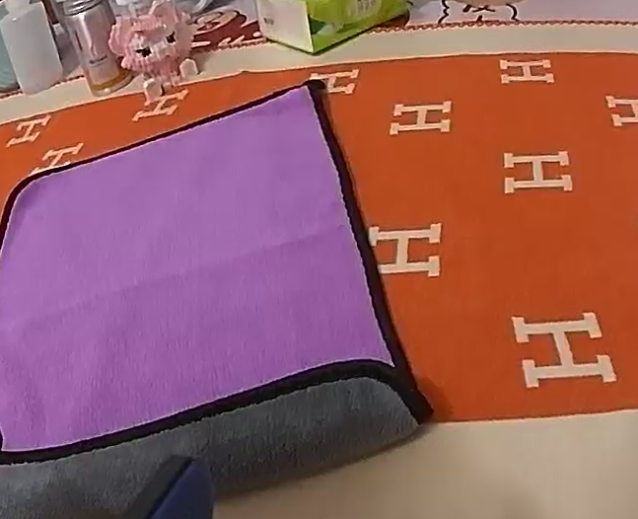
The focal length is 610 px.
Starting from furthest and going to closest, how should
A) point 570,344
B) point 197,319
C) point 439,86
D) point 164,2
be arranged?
point 164,2
point 439,86
point 197,319
point 570,344

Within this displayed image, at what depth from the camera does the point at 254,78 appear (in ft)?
1.873

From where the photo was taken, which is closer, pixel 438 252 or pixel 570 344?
pixel 570 344

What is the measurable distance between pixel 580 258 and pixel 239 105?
0.337 metres

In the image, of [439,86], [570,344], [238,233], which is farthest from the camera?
[439,86]

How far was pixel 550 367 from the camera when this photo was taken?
0.285 metres

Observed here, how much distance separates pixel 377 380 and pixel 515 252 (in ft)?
0.425

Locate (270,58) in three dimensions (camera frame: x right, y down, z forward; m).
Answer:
(-0.056, -0.205, 0.598)

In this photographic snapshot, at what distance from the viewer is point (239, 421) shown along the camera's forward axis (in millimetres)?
279

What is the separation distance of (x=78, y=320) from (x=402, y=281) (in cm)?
21.4

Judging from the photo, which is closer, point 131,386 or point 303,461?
point 303,461

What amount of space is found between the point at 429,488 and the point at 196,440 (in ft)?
0.367

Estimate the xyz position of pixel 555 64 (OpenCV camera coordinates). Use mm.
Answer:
(206, -179, 494)

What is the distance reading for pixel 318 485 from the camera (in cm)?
27.0

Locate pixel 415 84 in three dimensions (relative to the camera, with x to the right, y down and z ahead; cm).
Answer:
(8.0, -15.3, 50.7)

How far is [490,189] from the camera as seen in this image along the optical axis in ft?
1.278

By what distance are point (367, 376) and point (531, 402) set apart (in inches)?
3.22

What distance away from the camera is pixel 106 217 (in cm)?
44.9

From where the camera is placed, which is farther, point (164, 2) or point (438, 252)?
point (164, 2)

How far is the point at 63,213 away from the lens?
1.531ft

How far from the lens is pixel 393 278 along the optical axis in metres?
0.351

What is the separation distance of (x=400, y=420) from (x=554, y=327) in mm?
103

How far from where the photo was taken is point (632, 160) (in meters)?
0.384
